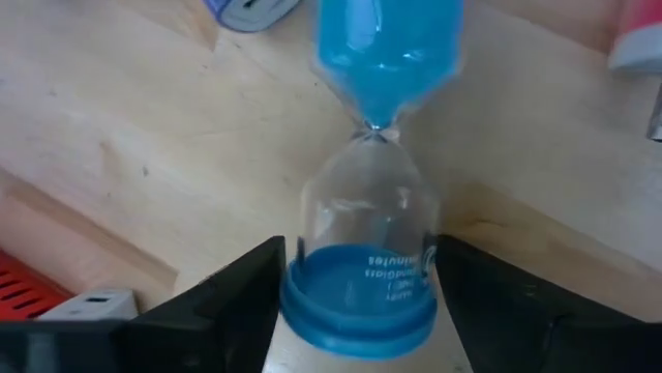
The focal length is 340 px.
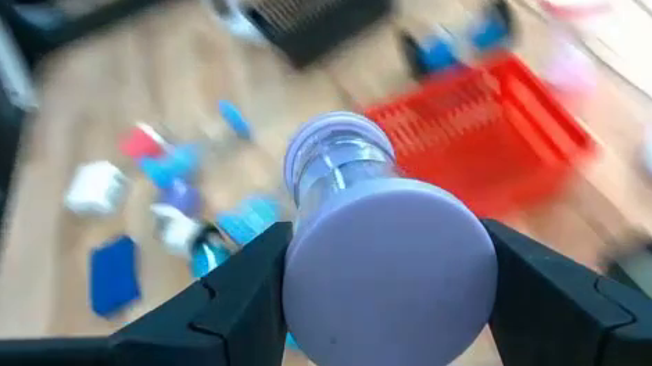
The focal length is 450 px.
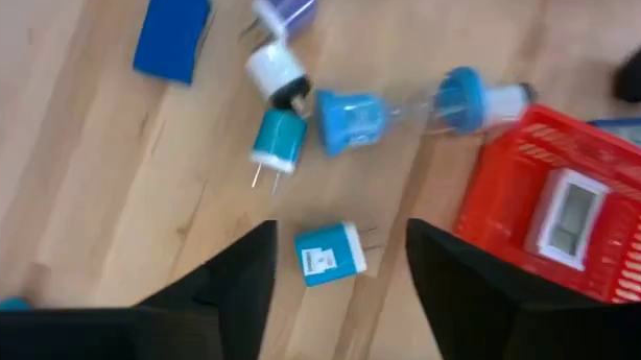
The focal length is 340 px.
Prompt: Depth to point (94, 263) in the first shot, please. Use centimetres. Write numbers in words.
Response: fifteen centimetres

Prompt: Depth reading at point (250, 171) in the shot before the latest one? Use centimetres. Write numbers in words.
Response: forty-three centimetres

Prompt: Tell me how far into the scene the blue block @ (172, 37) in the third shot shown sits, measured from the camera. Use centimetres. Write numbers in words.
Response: twenty-two centimetres

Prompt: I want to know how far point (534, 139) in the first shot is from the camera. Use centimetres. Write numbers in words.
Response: nine centimetres

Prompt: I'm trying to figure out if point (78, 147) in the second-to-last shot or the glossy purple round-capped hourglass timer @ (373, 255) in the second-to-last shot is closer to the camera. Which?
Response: the glossy purple round-capped hourglass timer @ (373, 255) in the second-to-last shot

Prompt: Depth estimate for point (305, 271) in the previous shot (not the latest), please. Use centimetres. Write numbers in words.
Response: nine centimetres

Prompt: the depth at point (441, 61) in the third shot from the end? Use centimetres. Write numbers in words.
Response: seven centimetres

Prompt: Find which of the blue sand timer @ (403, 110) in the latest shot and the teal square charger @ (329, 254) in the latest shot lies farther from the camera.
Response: the blue sand timer

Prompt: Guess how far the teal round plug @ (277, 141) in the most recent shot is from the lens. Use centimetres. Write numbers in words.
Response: twenty centimetres

